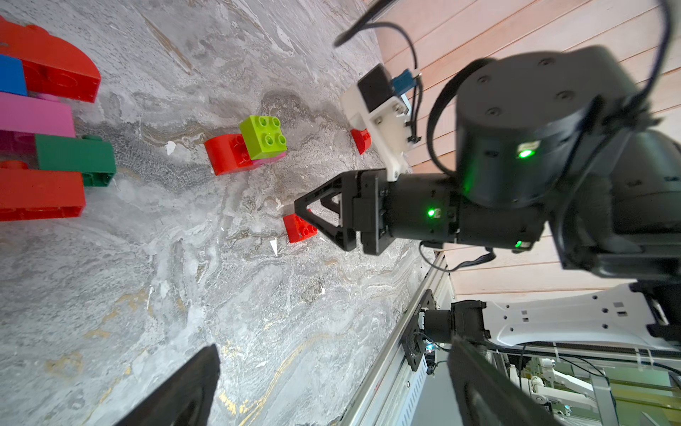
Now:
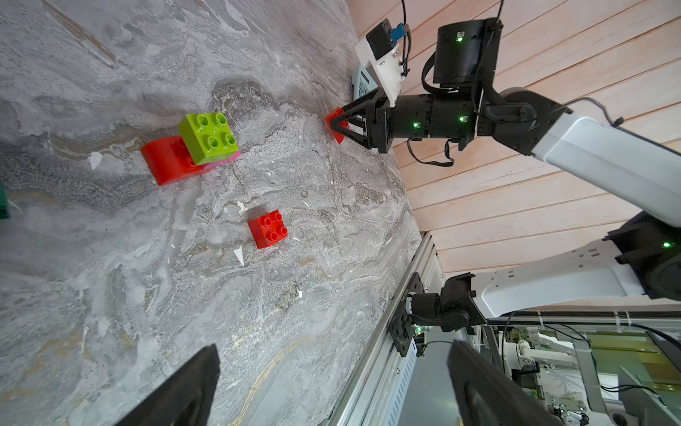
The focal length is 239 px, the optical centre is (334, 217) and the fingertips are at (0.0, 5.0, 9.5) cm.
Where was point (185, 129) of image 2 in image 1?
[247, 127]
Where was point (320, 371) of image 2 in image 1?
[337, 368]
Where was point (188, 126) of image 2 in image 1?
[250, 125]
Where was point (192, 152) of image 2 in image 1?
[249, 148]
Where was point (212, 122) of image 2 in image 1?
[270, 123]
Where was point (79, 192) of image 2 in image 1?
[156, 172]
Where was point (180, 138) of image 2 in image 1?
[239, 135]
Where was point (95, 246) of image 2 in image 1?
[164, 220]
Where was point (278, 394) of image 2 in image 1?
[299, 383]
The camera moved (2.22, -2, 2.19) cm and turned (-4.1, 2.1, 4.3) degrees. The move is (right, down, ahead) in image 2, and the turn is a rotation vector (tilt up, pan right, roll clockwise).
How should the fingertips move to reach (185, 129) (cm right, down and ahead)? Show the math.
Same point in image 1: (247, 127)
Lens distortion: small
Without the rotation = (247, 127) rotated by (4.1, -2.1, -4.3) degrees = (227, 113)
Parallax in x = 227 - 185 = 42 px
Pixels from centre = 227 - 334 = -107 px
Depth = (focal length * move right - pixels from centre * move ahead) / parallax = (239 * 2.22 - (-107) * 2.19) / 42 = (530.58 - (-234.33)) / 42 = 764.91 / 42 = 18.2 cm
Right of the camera ~ -11.3 cm
Down from the camera ~ -6.3 cm
From the fingertips = (right, down, depth) - fingertips = (-11.3, -6.3, 18.2) - (0.0, 5.0, 9.5) = (-11.3, -11.3, 8.7) cm
Would the fingertips close on that exact spot? no
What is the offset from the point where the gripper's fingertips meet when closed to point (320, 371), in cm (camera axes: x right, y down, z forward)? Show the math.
Same point in image 1: (337, 368)
Lens distortion: small
Without the rotation = (337, 368) rotated by (4.1, -2.1, -4.3) degrees = (339, 345)
Parallax in y = 345 - 371 = -26 px
Pixels from centre = 345 - 217 = 128 px
Depth = (focal length * move down - pixels from centre * move ahead) / parallax = (239 * (-2) - 128 * 2.19) / (-26) = (-478 - 280.32) / (-26) = -758.32 / (-26) = 29.2 cm
Right of the camera ~ -1.7 cm
Down from the camera ~ 17.5 cm
From the fingertips = (right, down, depth) - fingertips = (-1.7, 17.5, 29.2) - (0.0, 5.0, 9.5) = (-1.7, 12.5, 19.7) cm
Would the fingertips close on that exact spot? no
